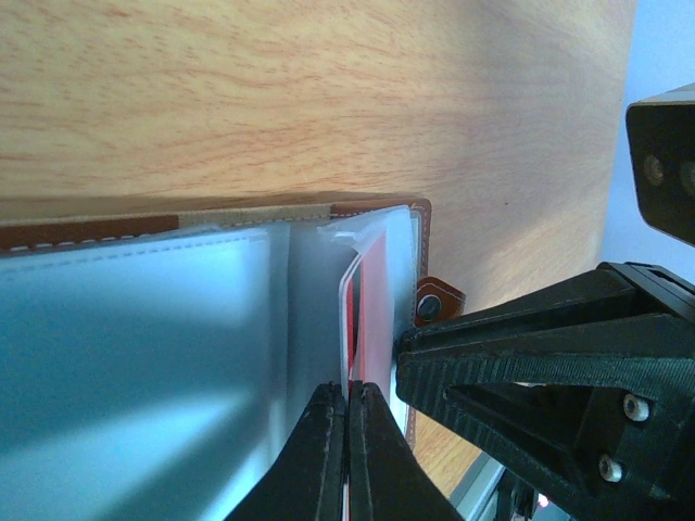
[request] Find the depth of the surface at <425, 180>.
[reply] Approximately 6.1 inches.
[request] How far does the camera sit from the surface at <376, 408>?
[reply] Approximately 3.1 inches.
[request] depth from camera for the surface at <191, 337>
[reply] Approximately 3.2 inches.
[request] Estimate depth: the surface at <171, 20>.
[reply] Approximately 3.0 inches.
